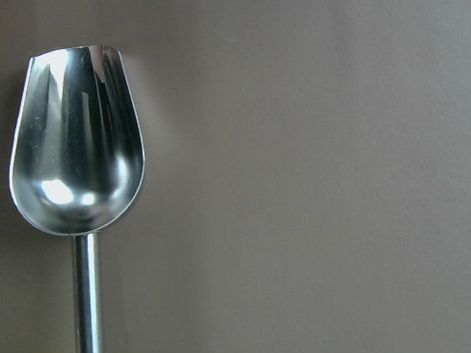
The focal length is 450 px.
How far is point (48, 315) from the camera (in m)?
0.362
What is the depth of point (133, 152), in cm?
33.9
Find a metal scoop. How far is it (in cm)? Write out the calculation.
Location: (76, 167)
Opposite edges: (11, 195), (125, 212)
Apparent size = sqrt((125 - 11)^2 + (212 - 195)^2) = 115 px
Actual size ≈ 8.2 cm
Distance = focal length * actual size / apparent size = 450 * 8.2 / 115 = 32.1 cm
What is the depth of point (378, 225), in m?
0.367
